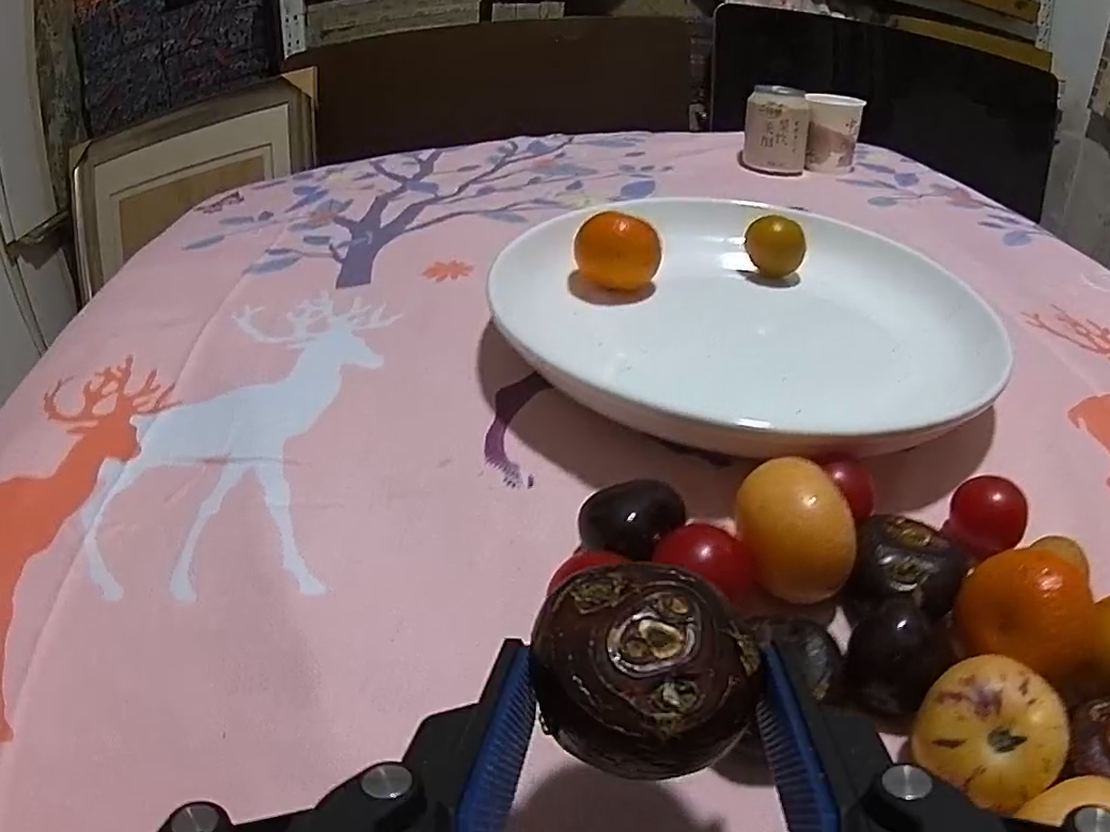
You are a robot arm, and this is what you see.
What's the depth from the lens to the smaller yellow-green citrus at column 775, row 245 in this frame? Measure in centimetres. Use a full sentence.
The depth of the smaller yellow-green citrus at column 775, row 245 is 35.3 cm.
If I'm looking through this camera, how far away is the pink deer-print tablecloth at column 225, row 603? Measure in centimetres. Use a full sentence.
From the viewpoint of this photo, the pink deer-print tablecloth at column 225, row 603 is 18.5 cm away.
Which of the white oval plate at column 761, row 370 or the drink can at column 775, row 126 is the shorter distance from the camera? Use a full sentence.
Of the two, the white oval plate at column 761, row 370 and the drink can at column 775, row 126, the one nearest the camera is the white oval plate.
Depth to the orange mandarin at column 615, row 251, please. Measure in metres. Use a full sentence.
The camera is separated from the orange mandarin at column 615, row 251 by 0.321 m.
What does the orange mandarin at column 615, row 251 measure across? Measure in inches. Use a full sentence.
In reality, the orange mandarin at column 615, row 251 is 1.8 in wide.
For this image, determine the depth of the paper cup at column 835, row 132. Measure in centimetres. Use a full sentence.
In this image, the depth of the paper cup at column 835, row 132 is roughly 59.8 cm.
